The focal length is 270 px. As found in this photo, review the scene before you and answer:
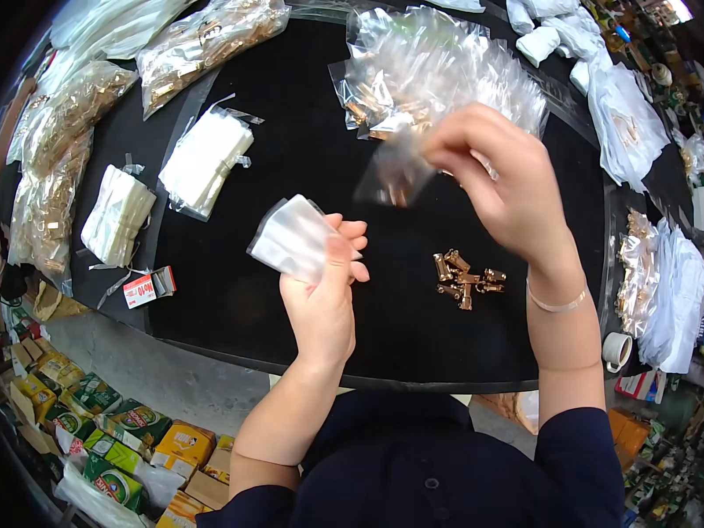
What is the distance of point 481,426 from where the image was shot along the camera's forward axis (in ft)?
3.677

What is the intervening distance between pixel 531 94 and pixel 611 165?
0.758 feet

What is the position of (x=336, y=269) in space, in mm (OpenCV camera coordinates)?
(-12, 4, 210)

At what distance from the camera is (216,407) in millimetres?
974

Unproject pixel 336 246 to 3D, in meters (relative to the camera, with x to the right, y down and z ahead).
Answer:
(-0.012, -0.014, 0.204)

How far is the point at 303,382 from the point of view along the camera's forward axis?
22.2cm

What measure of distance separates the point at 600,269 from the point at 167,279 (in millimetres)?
655

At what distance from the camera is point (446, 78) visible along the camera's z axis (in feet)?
0.817

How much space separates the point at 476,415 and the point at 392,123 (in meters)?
1.361

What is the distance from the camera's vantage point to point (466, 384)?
0.986 feet

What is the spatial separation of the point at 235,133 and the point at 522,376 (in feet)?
1.560

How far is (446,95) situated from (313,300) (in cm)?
26.8

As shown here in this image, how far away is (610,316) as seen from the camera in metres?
0.341

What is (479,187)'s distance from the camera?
15.7 cm

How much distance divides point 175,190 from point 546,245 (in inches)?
12.95

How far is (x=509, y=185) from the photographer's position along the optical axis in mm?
134

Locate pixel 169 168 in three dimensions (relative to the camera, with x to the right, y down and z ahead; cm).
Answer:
(-19.0, -9.7, 21.6)

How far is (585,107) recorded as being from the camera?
32.9 centimetres
